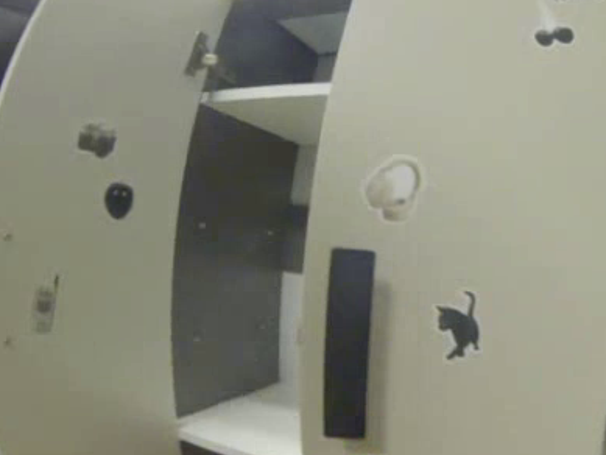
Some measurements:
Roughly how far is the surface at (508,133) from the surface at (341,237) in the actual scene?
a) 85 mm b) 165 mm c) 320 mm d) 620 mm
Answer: b)
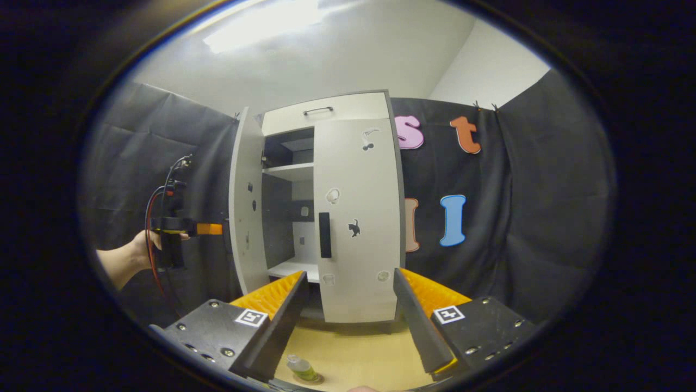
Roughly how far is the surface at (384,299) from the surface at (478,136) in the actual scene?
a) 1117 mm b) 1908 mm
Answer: a)
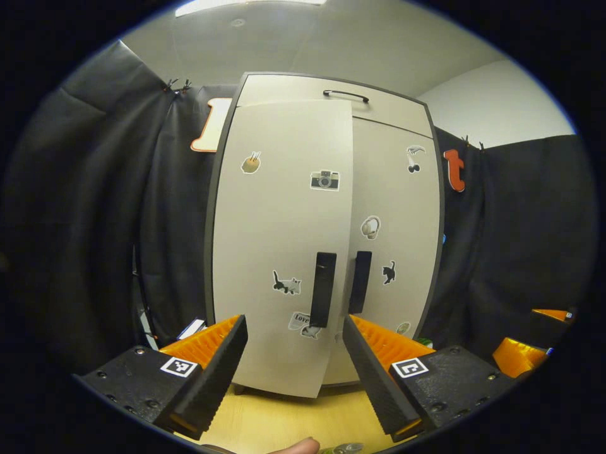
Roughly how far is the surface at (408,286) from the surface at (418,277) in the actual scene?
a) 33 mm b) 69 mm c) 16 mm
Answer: a)
